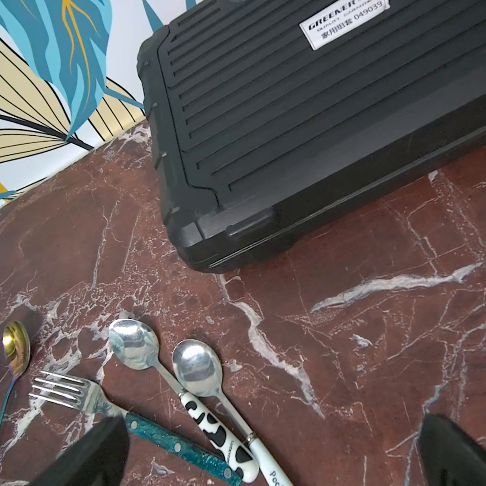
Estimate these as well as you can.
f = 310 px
To stack the thin gold-bowled teaspoon @ <16, 350> on top of the white teaspoon @ <196, 367>, which way across the picture must the thin gold-bowled teaspoon @ <16, 350> be moved, left or right?

Right.

Scanning the picture right to left like Arabic text, which would you reach first, the green-handled fork @ <65, 393> or the white teaspoon @ <196, 367>?

The white teaspoon.

Sweeping left in the camera image, does the gripper travel away from or toward the cow-patterned teaspoon @ <135, 342>?

Toward.

If a vertical crop line were drawn between the cow-patterned teaspoon @ <135, 342> and the thin gold-bowled teaspoon @ <16, 350>, which side, right or left, should you keep to retain the thin gold-bowled teaspoon @ <16, 350>?

Left.

